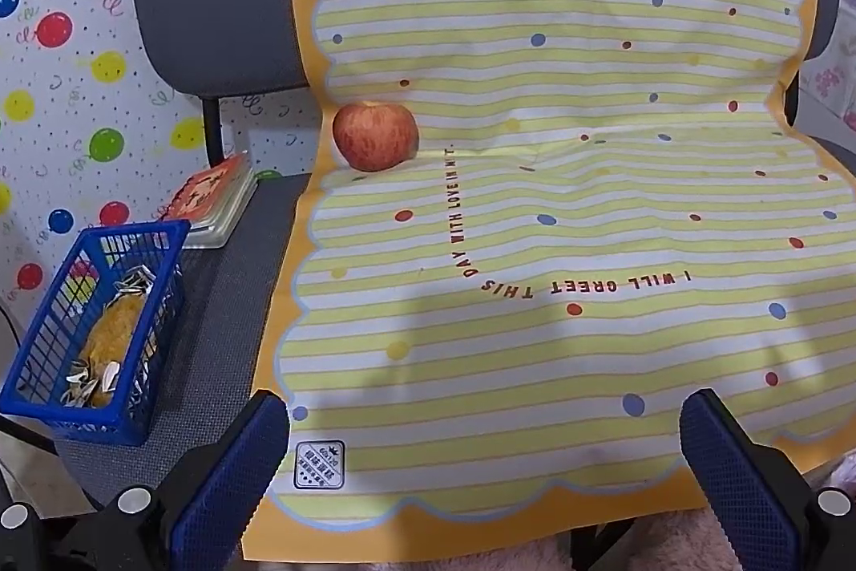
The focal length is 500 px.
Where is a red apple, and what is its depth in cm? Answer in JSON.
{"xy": [377, 138], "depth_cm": 43.9}
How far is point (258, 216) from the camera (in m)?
0.42
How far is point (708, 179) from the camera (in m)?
0.44
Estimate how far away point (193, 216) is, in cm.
37.9
